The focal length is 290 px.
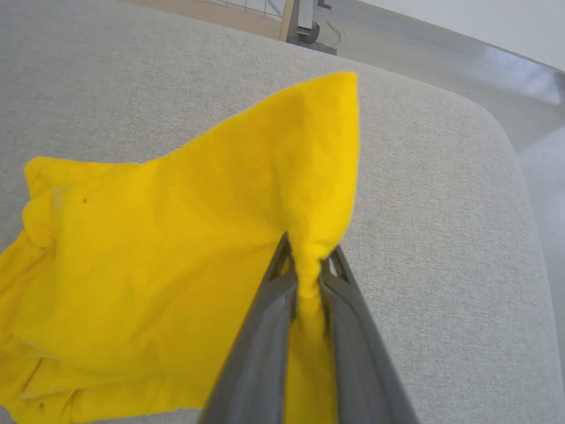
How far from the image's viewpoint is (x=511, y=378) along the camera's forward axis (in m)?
0.227

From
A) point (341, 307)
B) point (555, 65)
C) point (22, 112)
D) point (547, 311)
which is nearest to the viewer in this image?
point (341, 307)

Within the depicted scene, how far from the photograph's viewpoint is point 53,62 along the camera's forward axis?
0.250 meters

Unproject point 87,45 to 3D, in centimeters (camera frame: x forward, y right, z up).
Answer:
(26.6, -17.8, 15.3)

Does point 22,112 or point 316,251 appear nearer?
point 316,251

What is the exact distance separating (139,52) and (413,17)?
3.072 feet

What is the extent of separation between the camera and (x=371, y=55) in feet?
2.922

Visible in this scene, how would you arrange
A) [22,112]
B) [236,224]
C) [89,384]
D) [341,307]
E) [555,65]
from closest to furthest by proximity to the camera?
[341,307] < [236,224] < [89,384] < [22,112] < [555,65]

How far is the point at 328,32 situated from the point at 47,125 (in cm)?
89.0

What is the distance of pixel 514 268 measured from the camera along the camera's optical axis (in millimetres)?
268

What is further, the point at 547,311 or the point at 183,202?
the point at 547,311

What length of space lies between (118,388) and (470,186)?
33.8cm

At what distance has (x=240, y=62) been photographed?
0.295m

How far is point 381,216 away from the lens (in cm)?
25.1

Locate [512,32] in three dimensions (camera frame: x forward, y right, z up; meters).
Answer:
(0.856, 0.732, 0.573)

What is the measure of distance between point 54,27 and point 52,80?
0.238 feet

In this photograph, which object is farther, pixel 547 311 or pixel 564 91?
pixel 564 91

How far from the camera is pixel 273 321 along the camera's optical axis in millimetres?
66

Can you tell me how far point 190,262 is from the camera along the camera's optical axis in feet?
0.364

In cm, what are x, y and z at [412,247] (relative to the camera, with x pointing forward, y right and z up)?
(24.7, 11.3, -3.1)

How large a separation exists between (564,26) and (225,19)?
1025mm

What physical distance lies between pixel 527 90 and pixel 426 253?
1.149 metres

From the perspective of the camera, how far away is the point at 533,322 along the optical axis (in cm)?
25.3
